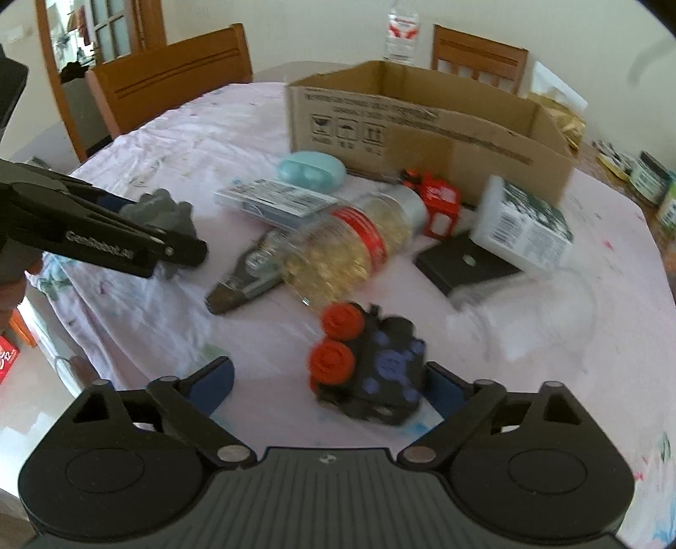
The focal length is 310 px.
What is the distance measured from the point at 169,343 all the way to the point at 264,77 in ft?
2.07

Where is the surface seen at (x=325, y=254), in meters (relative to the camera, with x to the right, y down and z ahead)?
(-0.001, -0.017, 0.156)

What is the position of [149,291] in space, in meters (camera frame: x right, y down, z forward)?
(-0.120, 0.001, 0.188)

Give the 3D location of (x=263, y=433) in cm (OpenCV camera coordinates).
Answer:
(-3.0, 6.8, 13.6)

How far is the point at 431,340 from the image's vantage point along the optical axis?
0.551 ft

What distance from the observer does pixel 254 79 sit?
1.826 ft

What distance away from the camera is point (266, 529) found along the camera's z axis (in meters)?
0.04

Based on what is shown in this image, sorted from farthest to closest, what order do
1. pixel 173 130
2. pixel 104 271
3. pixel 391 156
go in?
pixel 173 130, pixel 391 156, pixel 104 271

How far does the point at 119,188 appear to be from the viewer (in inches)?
10.50

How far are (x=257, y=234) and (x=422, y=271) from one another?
0.388 ft

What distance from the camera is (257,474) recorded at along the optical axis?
1.97 inches

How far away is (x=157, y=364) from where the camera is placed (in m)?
0.15

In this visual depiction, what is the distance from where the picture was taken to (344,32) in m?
1.07

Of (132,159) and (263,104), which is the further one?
(263,104)

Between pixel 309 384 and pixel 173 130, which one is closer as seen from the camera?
pixel 309 384

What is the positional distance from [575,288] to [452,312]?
0.12 metres

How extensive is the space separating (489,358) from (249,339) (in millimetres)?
136

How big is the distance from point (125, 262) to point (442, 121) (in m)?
0.23

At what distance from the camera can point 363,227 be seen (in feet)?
0.53

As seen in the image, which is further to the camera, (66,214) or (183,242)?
(183,242)

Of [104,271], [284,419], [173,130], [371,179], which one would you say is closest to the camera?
[284,419]

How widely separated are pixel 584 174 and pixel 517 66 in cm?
91.5

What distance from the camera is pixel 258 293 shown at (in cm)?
18.5
